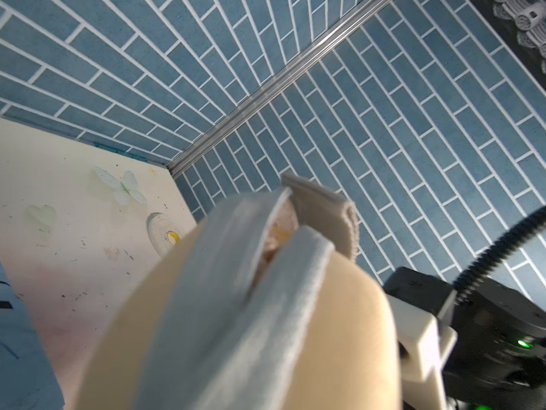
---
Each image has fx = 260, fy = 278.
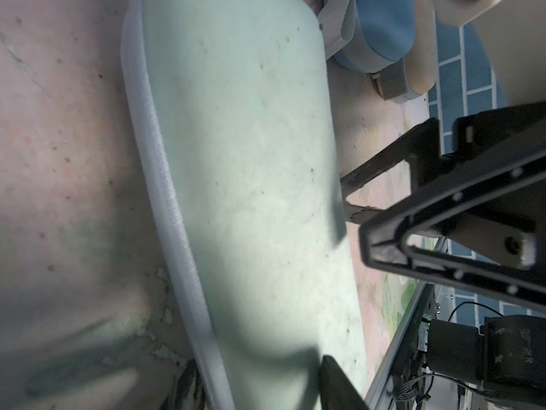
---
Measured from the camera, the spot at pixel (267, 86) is 85 millimetres away.
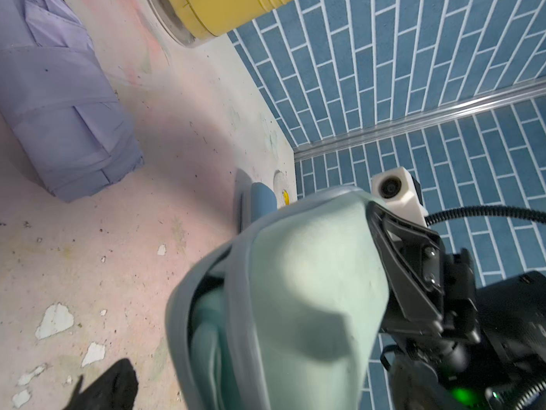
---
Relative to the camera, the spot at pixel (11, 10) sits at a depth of 130 millimetres.
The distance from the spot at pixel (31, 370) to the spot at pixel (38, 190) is 97 millimetres.
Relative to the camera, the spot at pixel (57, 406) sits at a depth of 145 millimetres.
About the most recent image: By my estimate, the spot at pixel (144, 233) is 227 millimetres from the camera.
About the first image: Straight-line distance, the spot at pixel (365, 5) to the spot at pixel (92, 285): 814 millimetres.
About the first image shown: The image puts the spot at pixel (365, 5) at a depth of 679 millimetres.
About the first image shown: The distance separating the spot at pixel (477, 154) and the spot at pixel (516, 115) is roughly 108 millimetres.
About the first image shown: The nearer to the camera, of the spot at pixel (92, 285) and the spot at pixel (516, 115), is the spot at pixel (92, 285).
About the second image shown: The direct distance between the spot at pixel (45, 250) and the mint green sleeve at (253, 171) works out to 61 millimetres.
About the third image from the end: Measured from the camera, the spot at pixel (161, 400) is 59 millimetres away.
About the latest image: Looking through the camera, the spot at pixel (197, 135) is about 332 millimetres away.
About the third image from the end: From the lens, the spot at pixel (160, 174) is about 671 millimetres away.
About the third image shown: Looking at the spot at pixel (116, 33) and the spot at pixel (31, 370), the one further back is the spot at pixel (116, 33).
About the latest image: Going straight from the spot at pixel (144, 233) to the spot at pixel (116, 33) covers 171 millimetres.
